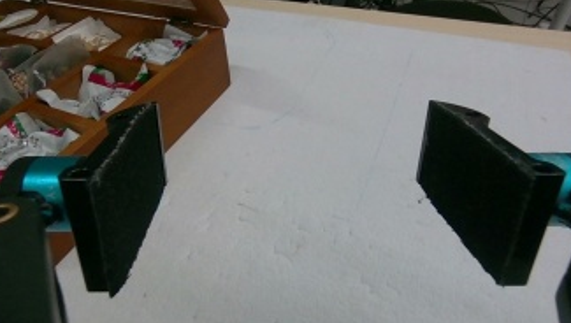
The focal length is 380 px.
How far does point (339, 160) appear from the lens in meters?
0.250

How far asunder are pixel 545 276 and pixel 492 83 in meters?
0.170

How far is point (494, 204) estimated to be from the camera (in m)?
0.084

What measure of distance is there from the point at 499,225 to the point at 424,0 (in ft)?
3.481

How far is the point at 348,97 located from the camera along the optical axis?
30.2 cm

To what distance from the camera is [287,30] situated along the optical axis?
15.48 inches

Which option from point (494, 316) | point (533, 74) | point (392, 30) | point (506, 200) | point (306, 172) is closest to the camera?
point (506, 200)

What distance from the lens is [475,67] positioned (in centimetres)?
32.6

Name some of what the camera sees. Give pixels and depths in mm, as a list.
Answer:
- box [188,86]: 264 mm

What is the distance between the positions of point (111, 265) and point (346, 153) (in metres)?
0.194

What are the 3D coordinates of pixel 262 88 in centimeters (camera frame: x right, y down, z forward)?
(-1.9, -6.1, 31.5)

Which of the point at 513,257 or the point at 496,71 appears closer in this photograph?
the point at 513,257

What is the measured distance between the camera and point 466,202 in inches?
3.70

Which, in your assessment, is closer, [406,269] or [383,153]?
[406,269]

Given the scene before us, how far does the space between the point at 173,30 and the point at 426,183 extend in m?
0.245

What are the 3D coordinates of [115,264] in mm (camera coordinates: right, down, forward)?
(-36, 22, 80)

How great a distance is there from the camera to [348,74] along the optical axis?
326mm

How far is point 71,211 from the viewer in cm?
7.3
